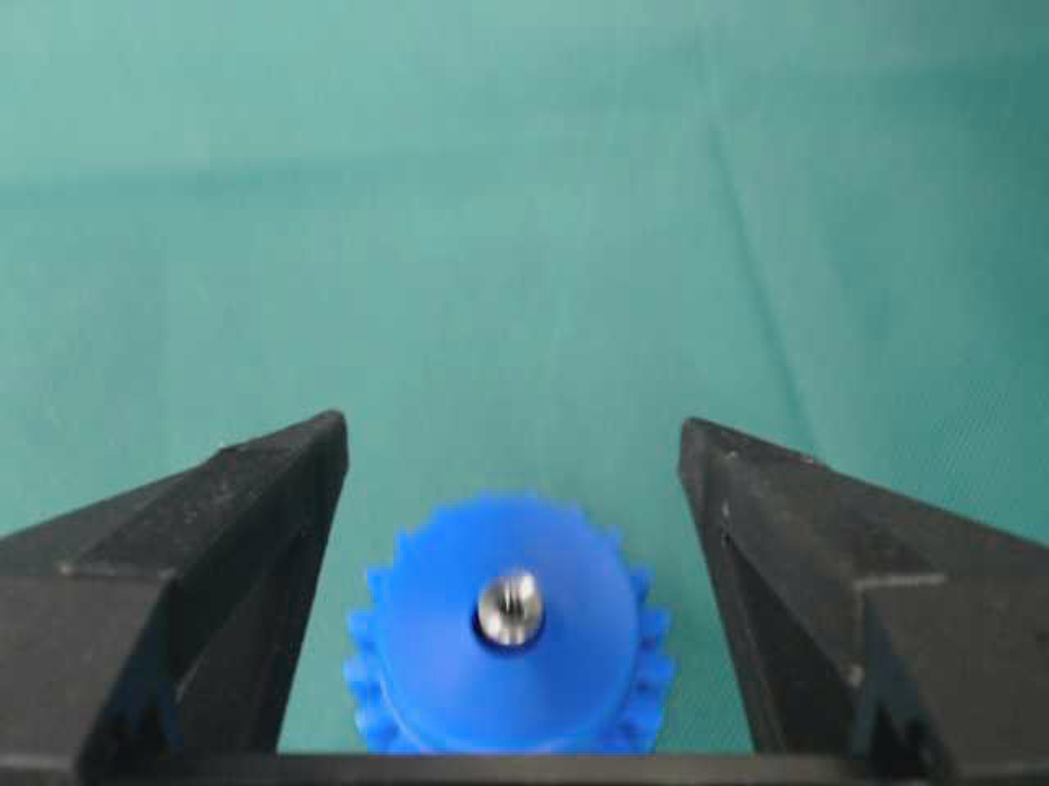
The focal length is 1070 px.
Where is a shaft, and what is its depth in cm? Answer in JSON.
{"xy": [510, 608], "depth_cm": 19.4}
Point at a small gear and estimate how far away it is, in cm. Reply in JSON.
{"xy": [510, 654], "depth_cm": 19.3}
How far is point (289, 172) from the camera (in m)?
0.304
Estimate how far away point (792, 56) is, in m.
0.325
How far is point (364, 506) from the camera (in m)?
0.255
